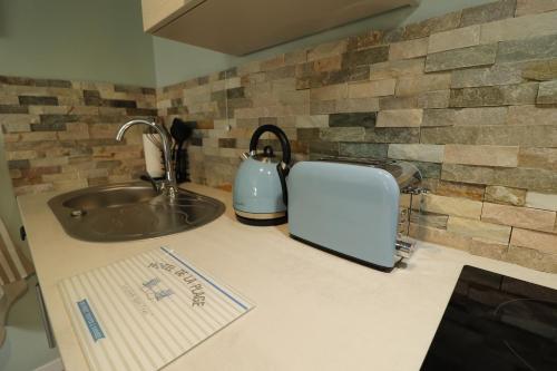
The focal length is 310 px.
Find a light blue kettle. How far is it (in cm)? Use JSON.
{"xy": [262, 182], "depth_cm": 78.5}
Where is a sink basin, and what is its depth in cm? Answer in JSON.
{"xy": [130, 212], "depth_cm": 104.4}
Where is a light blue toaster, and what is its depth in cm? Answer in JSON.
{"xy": [351, 207], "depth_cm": 59.9}
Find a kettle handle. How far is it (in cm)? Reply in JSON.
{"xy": [284, 154], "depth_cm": 79.2}
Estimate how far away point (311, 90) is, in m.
0.831
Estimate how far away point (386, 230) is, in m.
0.566
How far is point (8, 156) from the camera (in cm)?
109.3
